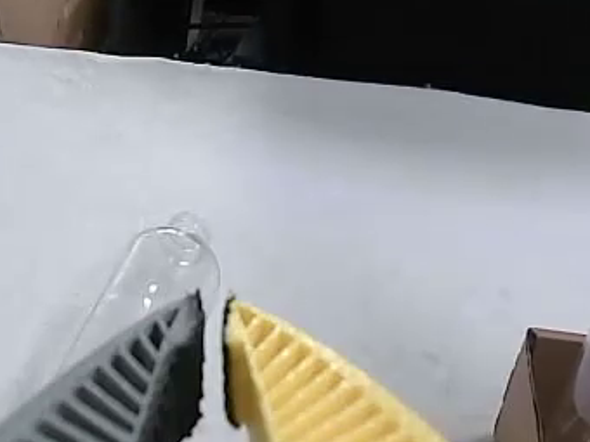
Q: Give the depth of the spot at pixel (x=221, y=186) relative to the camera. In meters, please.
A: It's about 0.387 m away.
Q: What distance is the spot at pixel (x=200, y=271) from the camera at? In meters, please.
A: 0.338 m, roughly.
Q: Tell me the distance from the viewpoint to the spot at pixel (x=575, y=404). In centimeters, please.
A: Maybe 23.3 cm.
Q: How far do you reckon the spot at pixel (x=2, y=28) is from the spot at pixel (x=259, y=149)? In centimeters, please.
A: About 81.0 cm apart.
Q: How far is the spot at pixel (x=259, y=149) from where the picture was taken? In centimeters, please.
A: 41.5 cm.
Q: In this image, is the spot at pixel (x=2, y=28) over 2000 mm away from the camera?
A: no
